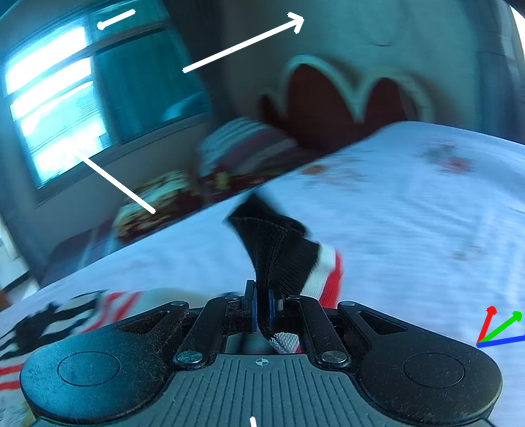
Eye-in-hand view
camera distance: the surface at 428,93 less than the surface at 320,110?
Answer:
Yes
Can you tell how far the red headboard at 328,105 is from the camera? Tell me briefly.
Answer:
Somewhere near 116.5 cm.
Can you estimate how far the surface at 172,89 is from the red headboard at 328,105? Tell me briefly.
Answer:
Estimated: 124.2 cm.
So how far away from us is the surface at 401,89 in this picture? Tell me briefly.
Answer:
It's about 73.5 cm away.
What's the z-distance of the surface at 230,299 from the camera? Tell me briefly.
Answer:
It's 9.4 cm away.
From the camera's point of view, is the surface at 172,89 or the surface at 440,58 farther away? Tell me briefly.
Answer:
the surface at 172,89
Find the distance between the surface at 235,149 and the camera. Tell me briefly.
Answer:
Looks like 126.2 cm.
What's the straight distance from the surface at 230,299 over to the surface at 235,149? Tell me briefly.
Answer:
approx 125.5 cm
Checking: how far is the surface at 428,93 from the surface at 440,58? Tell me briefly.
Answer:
Around 15.5 cm.
